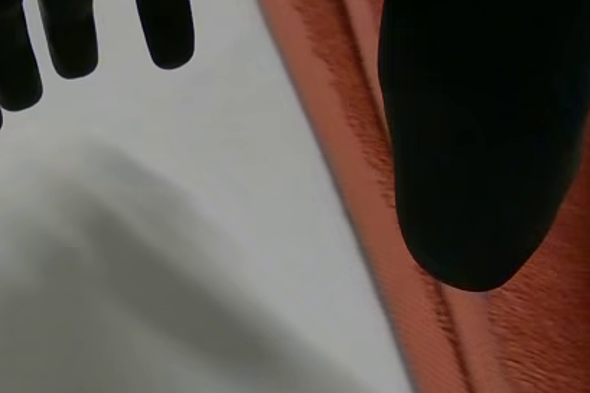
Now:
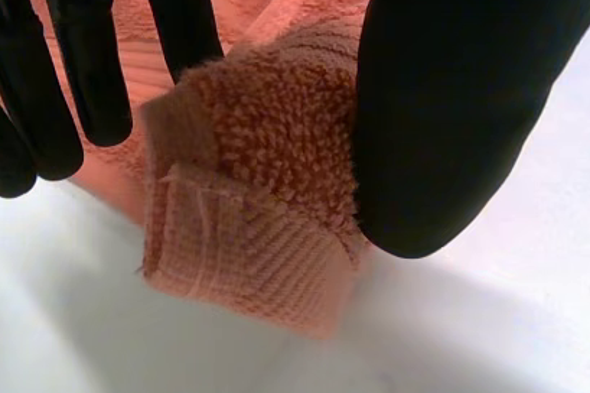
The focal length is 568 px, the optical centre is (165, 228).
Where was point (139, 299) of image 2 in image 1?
out of view
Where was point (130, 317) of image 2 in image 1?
out of view
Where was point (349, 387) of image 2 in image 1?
out of view
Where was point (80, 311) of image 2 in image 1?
out of view
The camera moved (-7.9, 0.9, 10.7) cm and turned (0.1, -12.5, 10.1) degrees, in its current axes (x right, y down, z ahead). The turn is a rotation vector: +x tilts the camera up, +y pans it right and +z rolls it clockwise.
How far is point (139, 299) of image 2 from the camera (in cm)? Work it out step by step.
In image 1: out of view, so can't triangulate
Depth ~ 19.0 cm
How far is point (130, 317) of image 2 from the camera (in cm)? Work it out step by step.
In image 1: out of view, so can't triangulate
Depth ~ 18.8 cm
